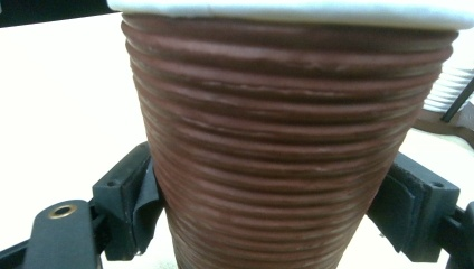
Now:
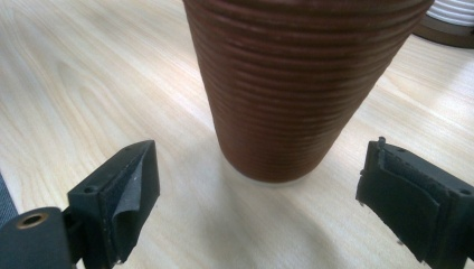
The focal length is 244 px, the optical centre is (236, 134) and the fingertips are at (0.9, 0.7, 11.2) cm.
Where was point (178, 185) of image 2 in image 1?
out of view
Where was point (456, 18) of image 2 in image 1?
[428, 104]
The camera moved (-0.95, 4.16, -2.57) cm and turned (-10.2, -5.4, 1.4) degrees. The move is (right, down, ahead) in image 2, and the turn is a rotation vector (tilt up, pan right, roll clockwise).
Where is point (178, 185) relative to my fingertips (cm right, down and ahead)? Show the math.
Same point in image 1: out of view, so can't triangulate
Depth ~ 13.6 cm
Right of the camera = (x - centre x) * depth / focal length = (178 - 236) * 13.6 / 244 = -3.2 cm
Down from the camera = (y - centre y) * depth / focal length = (185 - 134) * 13.6 / 244 = 2.8 cm
From the fingertips = (right, down, depth) - fingertips = (-3.2, 2.8, 13.6) - (0.9, 0.7, 11.2) = (-4.1, 2.1, 2.4) cm
Is that point where the fingertips would close? no
